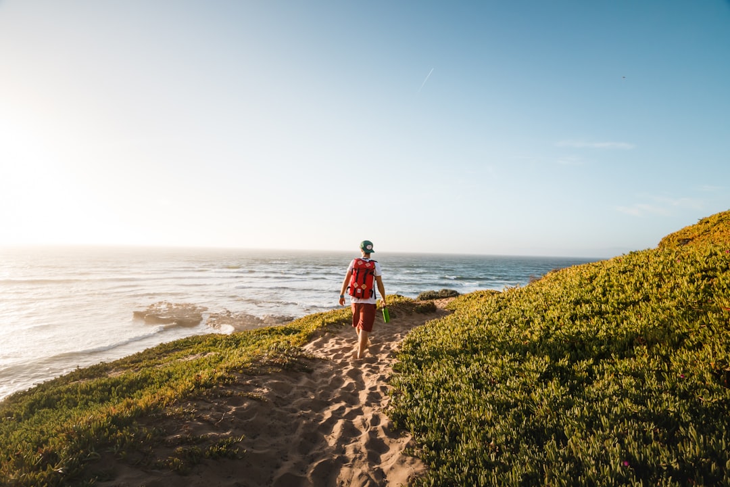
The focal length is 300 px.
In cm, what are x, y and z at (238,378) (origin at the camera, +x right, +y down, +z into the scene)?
(-287, 305, 681)

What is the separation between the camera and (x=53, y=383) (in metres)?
9.92

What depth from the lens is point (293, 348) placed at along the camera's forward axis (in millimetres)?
9359

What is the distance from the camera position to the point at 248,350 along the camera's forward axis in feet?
31.5

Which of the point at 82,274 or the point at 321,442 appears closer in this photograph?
the point at 321,442

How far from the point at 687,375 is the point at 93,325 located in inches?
1150

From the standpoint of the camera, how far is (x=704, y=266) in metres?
7.21

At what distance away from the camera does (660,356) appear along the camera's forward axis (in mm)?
5152

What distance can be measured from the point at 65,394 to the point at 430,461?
9.68 m

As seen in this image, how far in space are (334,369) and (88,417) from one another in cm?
513

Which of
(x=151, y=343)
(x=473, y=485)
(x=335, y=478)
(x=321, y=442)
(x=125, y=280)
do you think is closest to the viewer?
(x=473, y=485)

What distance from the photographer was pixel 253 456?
4.39 m

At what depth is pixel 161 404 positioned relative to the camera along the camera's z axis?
5266 mm

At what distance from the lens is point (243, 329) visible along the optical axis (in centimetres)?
2062

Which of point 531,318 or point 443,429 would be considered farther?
point 531,318

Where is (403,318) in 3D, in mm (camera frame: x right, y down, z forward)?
(1879, 3675, 14789)

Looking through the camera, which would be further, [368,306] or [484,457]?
[368,306]

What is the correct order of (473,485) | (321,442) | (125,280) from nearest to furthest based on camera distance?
(473,485)
(321,442)
(125,280)

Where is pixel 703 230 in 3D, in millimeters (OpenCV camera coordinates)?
(14653, -570, 12992)

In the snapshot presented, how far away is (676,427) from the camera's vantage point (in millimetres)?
3777

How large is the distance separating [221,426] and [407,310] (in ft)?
39.5

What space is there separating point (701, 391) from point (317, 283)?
151ft

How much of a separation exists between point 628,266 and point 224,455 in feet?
36.8
